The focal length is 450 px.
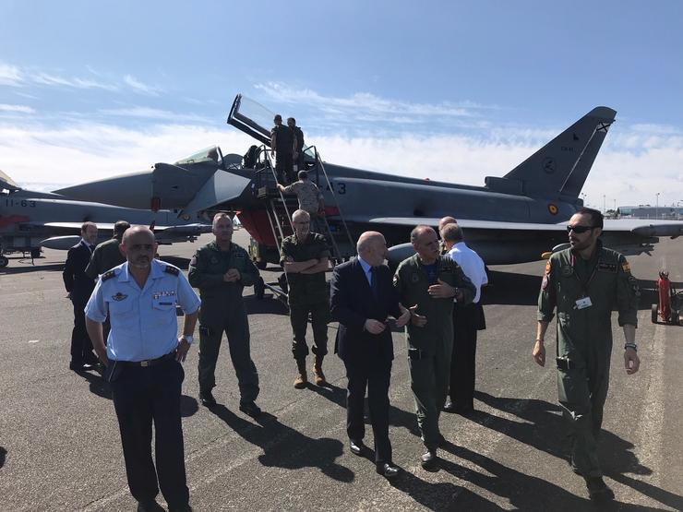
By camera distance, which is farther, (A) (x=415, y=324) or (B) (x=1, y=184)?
(B) (x=1, y=184)

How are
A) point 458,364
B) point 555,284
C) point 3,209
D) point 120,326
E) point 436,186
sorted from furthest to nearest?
point 3,209 > point 436,186 > point 458,364 > point 555,284 > point 120,326

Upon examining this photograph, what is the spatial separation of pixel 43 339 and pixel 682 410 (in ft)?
27.6

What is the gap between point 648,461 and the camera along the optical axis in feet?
11.0

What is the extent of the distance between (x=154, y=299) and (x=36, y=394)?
124 inches

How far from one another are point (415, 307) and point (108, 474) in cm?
257

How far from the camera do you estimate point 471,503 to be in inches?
114

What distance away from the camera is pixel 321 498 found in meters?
2.96

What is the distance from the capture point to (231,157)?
12.0 metres

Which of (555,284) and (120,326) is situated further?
(555,284)

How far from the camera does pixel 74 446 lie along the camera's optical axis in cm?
367

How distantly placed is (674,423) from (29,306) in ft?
37.8

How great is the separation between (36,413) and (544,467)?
4.55 metres

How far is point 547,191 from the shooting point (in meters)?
15.5

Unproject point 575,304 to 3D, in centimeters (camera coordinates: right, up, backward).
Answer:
(161, -34, -309)

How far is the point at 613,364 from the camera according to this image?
555cm

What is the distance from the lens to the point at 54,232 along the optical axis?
68.7 ft

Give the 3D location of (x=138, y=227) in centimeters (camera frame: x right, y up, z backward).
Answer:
(-124, 18, -274)

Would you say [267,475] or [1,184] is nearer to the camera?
[267,475]

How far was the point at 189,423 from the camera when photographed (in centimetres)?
408

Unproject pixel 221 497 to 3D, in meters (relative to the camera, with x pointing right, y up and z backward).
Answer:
(-0.79, -1.61, -2.97)

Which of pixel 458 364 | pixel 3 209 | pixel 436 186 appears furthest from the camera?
pixel 3 209

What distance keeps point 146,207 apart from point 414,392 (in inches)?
416
